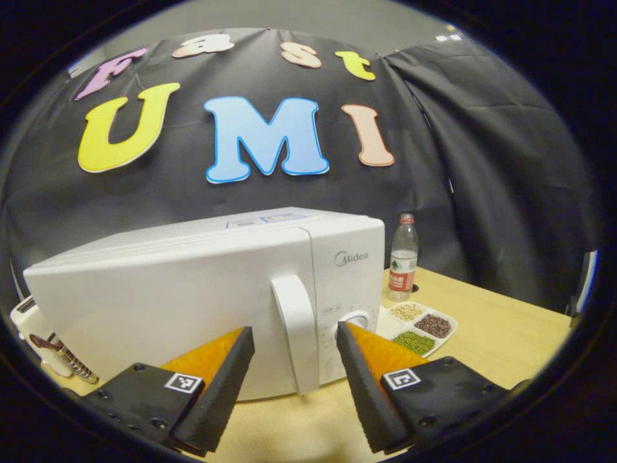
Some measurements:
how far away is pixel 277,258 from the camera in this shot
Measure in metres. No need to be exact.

Its depth is about 0.15 metres.

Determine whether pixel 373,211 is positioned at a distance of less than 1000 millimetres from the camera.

Yes.

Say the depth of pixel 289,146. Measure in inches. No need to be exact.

Estimated at 22 inches.

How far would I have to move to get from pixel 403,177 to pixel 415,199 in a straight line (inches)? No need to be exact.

The distance is about 4 inches.

